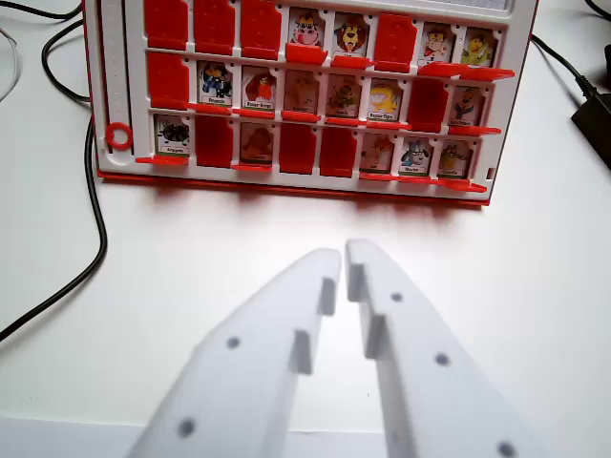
Along the camera's viewing axis, the white bench @ (535, 277) is 25.0 cm out.
Along the camera's viewing axis, the red-and-white flap board @ (304, 95) is 24.7 cm out.
Along the camera's viewing axis, pixel (520, 160) is 31.1 cm out.
Along the camera's viewing axis, pixel (385, 318) is 7.1 cm out.
